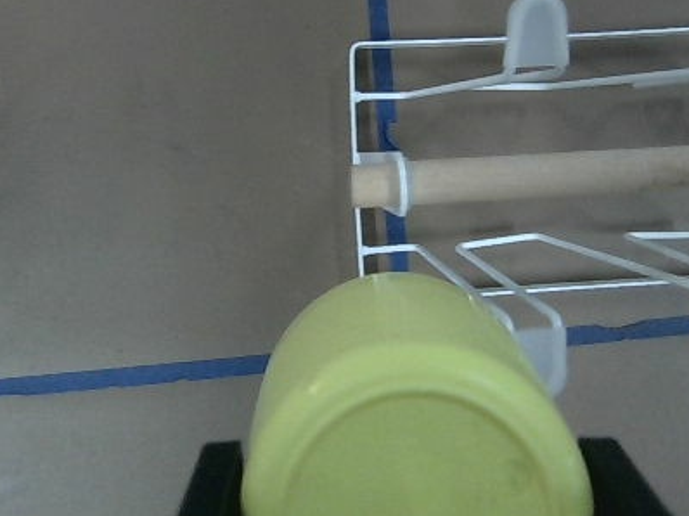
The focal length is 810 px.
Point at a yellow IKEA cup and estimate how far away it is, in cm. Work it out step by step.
Position in the image: (416, 473)
Edges: (251, 438), (572, 438)
Span in the image = 572 - 251 = 321 px
True span ~ 5.3 cm
Depth = focal length * true span / span in the image = 810 * 5.3 / 321 = 13.4 cm
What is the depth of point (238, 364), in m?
0.415
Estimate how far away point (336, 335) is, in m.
0.147
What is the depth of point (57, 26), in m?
0.405
